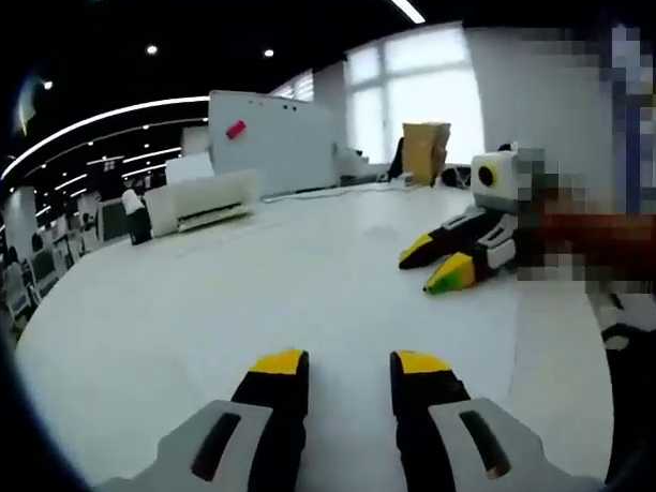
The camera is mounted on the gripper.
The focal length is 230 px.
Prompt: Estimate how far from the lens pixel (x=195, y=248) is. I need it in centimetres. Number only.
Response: 40.1

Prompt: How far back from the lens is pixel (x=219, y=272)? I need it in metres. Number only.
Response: 0.275

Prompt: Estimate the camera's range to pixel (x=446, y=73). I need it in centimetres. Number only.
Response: 162.6

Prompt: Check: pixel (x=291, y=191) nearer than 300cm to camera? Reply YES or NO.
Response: YES.

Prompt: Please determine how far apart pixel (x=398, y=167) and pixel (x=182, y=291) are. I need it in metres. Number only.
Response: 1.704

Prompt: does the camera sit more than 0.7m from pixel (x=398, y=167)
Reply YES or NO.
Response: YES.

